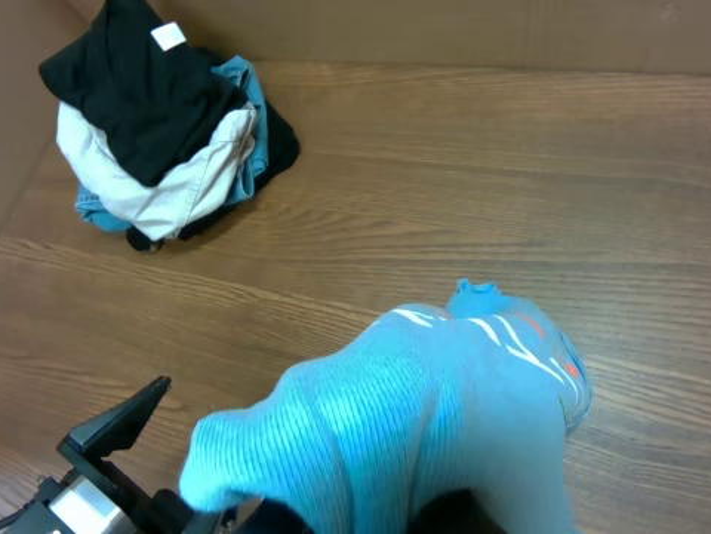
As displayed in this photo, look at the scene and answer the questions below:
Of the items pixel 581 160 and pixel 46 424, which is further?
pixel 46 424

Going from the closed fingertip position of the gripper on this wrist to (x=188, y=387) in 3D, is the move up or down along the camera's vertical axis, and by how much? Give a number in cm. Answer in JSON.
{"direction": "down", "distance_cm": 11.8}

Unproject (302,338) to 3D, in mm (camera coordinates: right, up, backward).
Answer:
(-64, -88, -591)

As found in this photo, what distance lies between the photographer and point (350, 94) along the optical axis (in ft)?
2.345

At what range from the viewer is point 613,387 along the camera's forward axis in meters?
0.476

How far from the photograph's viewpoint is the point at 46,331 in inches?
27.97

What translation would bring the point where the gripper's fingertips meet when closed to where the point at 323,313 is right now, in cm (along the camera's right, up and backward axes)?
(-4.1, -2.3, -50.1)

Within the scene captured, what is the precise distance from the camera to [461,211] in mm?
595

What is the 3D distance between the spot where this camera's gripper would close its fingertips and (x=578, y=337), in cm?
47.1

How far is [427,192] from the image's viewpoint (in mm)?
618

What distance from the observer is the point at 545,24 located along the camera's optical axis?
0.576 meters

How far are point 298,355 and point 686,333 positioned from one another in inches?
16.57

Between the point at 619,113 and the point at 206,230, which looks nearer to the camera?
the point at 619,113

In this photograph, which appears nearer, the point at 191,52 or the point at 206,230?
the point at 191,52

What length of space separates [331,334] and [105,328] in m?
0.334

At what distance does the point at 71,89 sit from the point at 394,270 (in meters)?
0.460

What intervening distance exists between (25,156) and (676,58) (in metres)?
0.995

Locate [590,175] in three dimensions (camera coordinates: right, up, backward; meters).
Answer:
(0.281, 0.109, -0.564)

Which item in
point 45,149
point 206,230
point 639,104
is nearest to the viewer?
point 639,104

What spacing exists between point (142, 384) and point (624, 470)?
56.5cm

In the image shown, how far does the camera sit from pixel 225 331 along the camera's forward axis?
625mm

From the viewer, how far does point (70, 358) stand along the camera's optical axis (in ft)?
2.228

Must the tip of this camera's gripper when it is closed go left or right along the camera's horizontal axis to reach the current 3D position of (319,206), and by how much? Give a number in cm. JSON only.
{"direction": "left", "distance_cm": 5.1}

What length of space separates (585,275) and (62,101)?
68.1cm

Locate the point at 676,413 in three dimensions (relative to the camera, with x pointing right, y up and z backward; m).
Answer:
(0.310, -0.141, -0.453)

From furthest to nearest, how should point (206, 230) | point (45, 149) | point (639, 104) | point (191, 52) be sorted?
point (45, 149) → point (206, 230) → point (191, 52) → point (639, 104)

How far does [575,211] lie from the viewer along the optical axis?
0.553 metres
